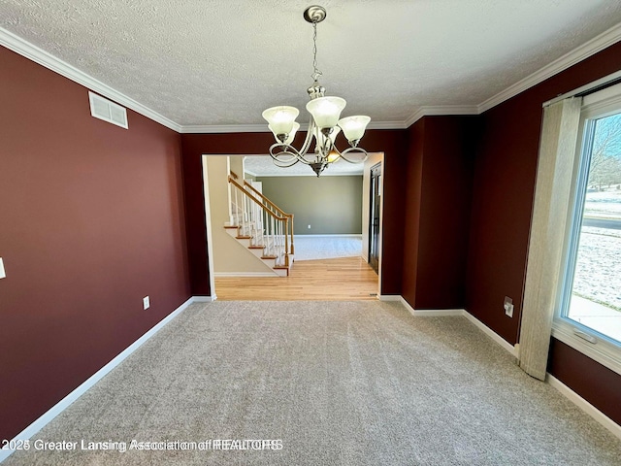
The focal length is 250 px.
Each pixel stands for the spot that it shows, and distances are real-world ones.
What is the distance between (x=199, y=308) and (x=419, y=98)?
3612mm

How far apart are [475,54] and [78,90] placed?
2.90 meters

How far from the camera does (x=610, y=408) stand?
1.54 metres

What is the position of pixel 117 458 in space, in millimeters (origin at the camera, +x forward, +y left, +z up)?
(1399, 1072, -1256)

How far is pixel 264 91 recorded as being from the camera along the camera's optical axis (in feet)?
7.39

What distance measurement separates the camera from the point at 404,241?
3.43 m

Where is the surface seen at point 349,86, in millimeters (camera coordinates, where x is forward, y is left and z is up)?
(2176, -340, 1264)

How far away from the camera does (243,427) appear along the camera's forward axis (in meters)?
1.58

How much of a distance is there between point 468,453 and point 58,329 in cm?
269

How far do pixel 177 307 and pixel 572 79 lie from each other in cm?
435

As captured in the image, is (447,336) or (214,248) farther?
(214,248)

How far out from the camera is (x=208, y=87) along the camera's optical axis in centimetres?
217

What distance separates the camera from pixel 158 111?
2.72 metres

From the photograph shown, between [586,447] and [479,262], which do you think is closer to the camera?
[586,447]

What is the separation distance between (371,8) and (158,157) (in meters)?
2.61

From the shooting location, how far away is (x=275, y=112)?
1426mm

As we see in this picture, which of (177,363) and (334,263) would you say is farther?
(334,263)

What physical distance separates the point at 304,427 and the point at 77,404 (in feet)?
5.38

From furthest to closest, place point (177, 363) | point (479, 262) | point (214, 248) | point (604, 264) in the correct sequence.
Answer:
point (214, 248) → point (479, 262) → point (177, 363) → point (604, 264)

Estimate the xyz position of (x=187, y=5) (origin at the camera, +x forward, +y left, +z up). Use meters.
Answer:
(1.25, 0.61, 1.14)

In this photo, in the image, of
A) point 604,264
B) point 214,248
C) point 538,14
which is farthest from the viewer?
point 214,248

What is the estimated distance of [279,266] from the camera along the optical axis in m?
4.96

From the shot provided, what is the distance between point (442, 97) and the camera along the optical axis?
2.46 metres
